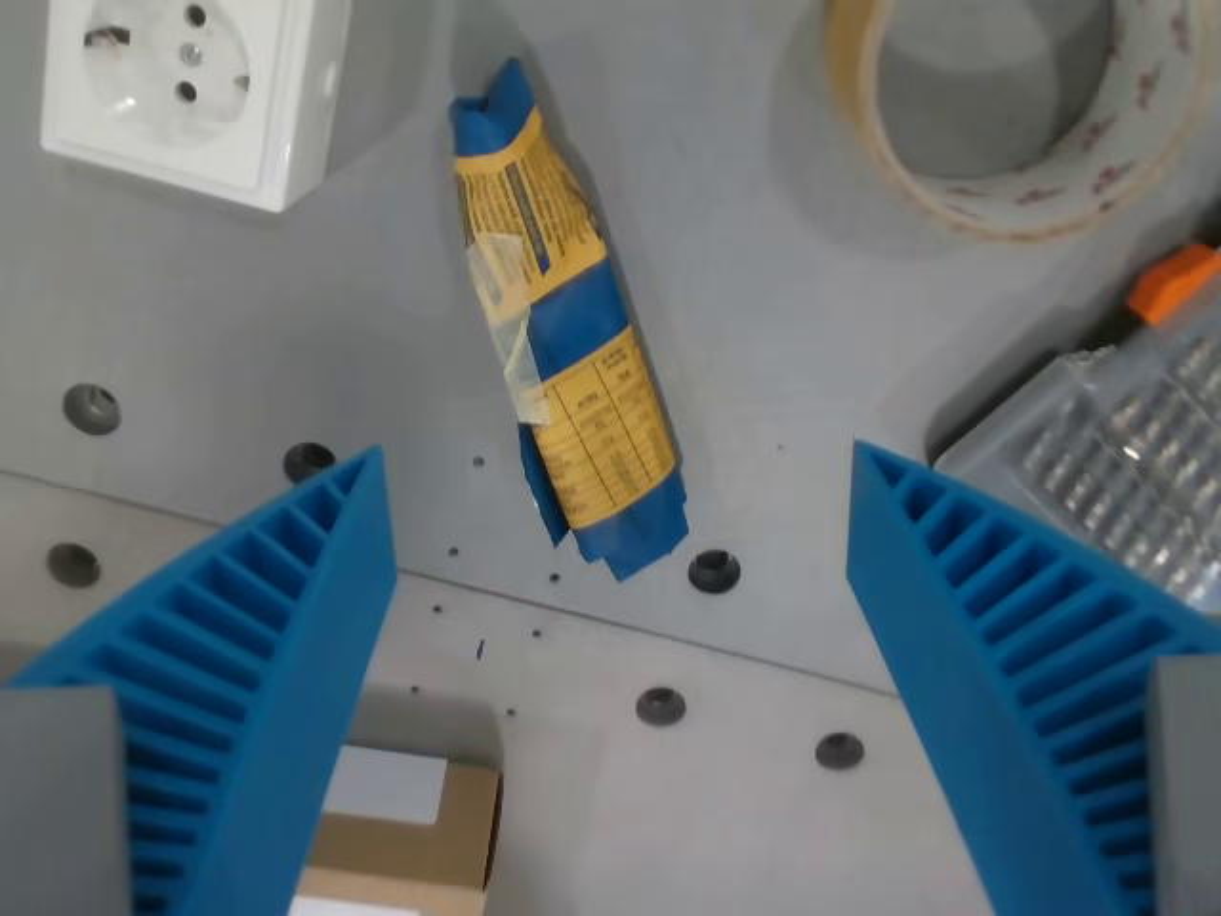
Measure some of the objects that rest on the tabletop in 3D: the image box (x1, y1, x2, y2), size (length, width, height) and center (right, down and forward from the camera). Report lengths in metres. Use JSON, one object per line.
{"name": "blue yellow wrapped package", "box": [450, 59, 689, 580], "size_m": [0.150, 0.043, 0.036], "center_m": [-0.014, -0.036, 0.342]}

